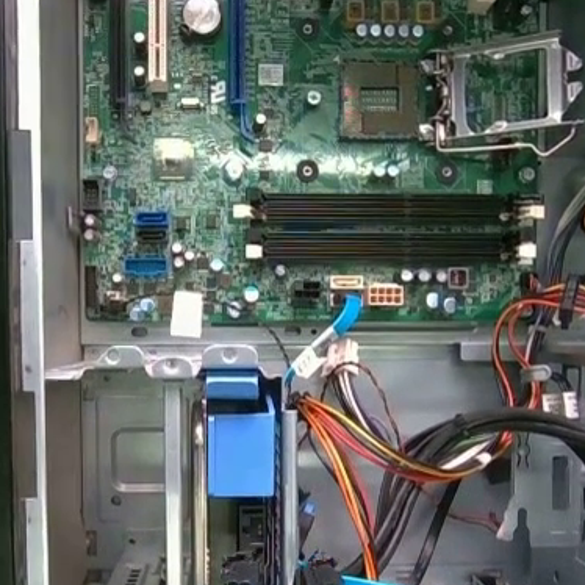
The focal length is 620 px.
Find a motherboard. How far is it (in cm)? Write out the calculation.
Pixel: (269, 179)
Edge pixels: (83, 152), (535, 152)
Apparent size = 535 − 83 = 452 px
True size ≈ 24.5 cm
Distance = focal length × true size / apparent size = 620 × 24.5 / 452 = 33.6 cm
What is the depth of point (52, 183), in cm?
27.6
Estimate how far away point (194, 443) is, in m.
0.21
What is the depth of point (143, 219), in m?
0.33
